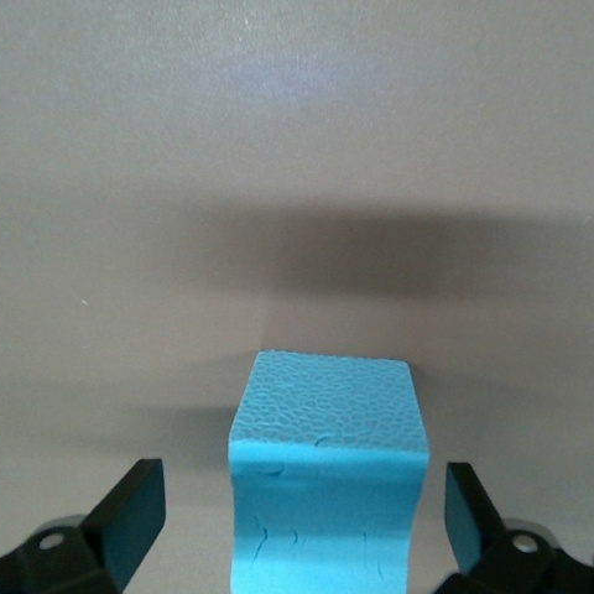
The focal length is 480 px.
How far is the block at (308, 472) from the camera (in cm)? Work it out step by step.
True span: about 5.7 cm
Opposite edges: (230, 472), (423, 472)
Span in pixels = 423 - 230 = 193 px
Depth = focal length * true span / span in pixels = 480 * 5.7 / 193 = 14.2 cm
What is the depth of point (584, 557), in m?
0.229
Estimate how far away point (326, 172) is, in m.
0.171
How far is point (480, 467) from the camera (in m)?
0.212
